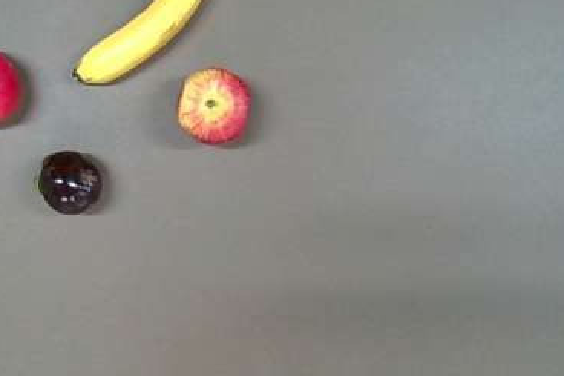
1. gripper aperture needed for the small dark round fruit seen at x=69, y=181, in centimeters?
6 centimeters
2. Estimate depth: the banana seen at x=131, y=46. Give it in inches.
22 inches
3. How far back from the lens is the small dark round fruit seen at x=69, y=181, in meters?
0.55 meters
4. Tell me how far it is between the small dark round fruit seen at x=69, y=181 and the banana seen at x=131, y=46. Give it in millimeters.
138 millimeters
